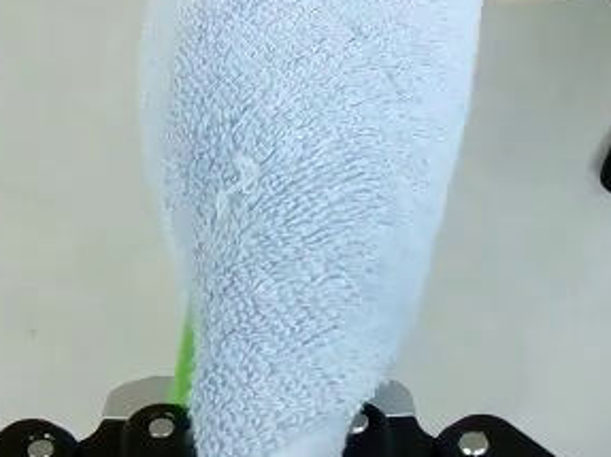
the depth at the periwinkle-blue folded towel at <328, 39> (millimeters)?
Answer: About 128 mm.
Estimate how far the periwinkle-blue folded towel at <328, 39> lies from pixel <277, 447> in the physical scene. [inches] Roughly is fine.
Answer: roughly 3 in
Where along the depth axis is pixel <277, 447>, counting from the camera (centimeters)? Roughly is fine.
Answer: Pixel <277, 447> sits about 11 cm away.
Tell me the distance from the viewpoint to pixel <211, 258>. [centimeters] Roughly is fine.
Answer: Roughly 12 cm.
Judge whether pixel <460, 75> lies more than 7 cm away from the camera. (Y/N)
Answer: Y.
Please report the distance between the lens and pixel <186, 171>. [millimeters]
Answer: Pixel <186, 171> sits about 130 mm away.
